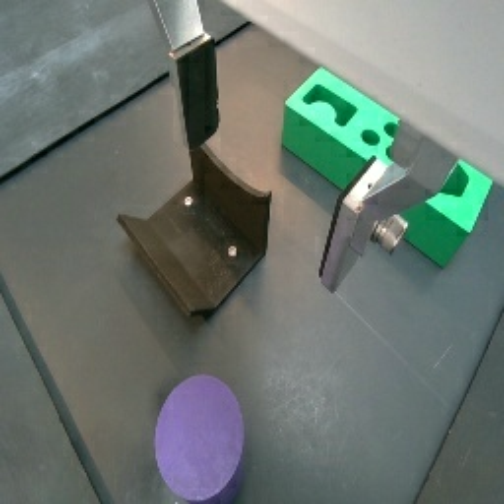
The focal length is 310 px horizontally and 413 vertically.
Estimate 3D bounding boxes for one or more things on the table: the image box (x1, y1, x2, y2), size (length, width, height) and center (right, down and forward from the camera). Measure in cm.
- black plastic bracket: [118, 146, 272, 315]; [11.9, 10.5, 6.1]; [-6.1, -1.8, 32.0] cm

